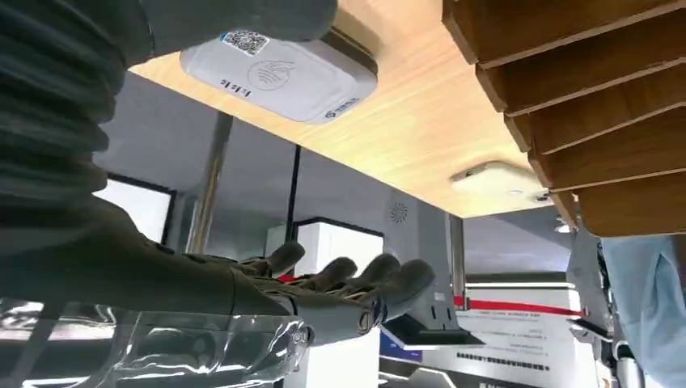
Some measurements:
1. depth check: point (395, 242) beyond the white sensor at pixel (278, 77)?
yes
2. Is point (374, 133) located more distant from the camera compared to point (504, 89)?
yes
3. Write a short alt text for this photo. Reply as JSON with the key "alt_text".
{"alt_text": "Tilted wrist-camera view of a dark robotic hand near a pale wooden surface, with a white box marked with a QR code and brown wooden slats nearby."}
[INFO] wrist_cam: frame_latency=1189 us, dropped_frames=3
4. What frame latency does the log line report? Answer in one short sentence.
The log line reports a frame latency of 1189 us.
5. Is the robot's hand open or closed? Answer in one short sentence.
The hand looks open, with its dark fingers stretched out.
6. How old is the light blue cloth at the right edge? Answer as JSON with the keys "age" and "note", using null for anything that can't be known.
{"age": null, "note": "The photo can't show how old the cloth is."}
